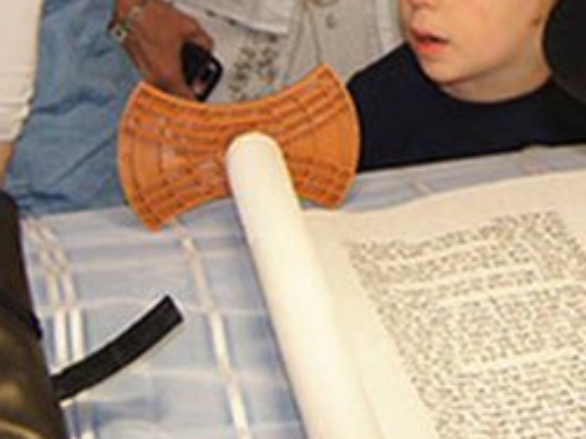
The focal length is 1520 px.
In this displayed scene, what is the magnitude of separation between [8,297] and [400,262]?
14.4 inches

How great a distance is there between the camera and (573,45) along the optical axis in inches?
37.3

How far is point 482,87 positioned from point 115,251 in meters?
0.58

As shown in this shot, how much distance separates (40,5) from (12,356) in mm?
499

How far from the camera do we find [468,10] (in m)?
1.70

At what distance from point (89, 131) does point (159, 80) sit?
24 centimetres

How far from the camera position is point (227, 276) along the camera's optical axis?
133 cm

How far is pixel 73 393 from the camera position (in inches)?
45.3

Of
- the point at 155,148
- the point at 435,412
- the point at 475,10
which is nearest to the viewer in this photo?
the point at 435,412

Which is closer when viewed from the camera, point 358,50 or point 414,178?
point 414,178

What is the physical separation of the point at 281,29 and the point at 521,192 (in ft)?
1.73

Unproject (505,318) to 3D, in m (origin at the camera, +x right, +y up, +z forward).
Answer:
(0.16, -0.08, 1.21)

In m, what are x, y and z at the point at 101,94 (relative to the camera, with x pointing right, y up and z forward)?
(-0.20, 0.13, 1.58)

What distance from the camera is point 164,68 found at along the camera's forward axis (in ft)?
5.86

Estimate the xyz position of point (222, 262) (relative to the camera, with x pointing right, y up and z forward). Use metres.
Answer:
(-0.06, -0.04, 1.35)

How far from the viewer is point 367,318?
1.21 meters

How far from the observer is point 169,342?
1.23 m

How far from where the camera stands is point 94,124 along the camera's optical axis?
5.14 ft

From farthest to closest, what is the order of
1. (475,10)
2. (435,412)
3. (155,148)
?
(475,10), (155,148), (435,412)

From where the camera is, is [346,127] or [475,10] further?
[475,10]

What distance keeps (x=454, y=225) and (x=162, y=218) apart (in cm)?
26

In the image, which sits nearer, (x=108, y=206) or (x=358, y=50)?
(x=108, y=206)

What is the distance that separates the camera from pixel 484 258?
129 centimetres
